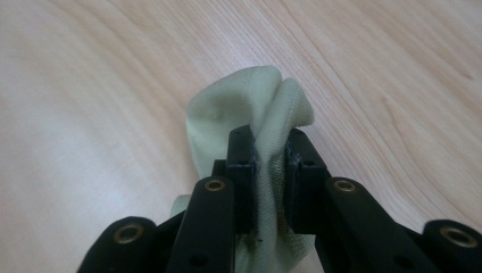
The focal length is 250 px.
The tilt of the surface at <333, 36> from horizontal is 0°.
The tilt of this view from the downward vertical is 16°.
